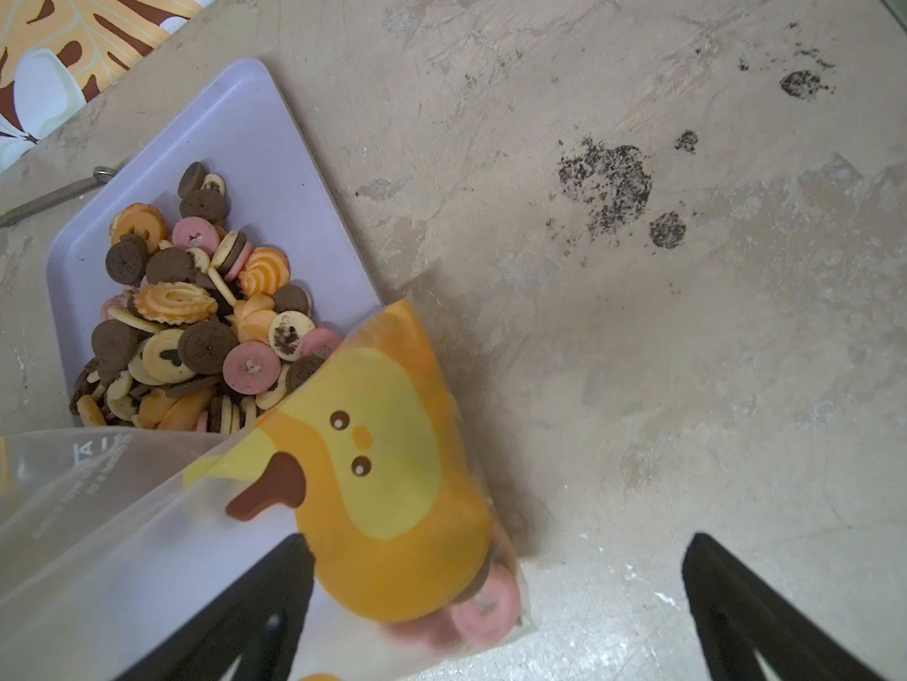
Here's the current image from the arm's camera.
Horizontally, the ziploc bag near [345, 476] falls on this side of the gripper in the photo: left
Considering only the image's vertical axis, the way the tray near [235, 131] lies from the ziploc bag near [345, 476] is up.
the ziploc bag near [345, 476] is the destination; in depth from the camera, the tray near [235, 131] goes closer
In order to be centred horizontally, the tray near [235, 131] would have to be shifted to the right.
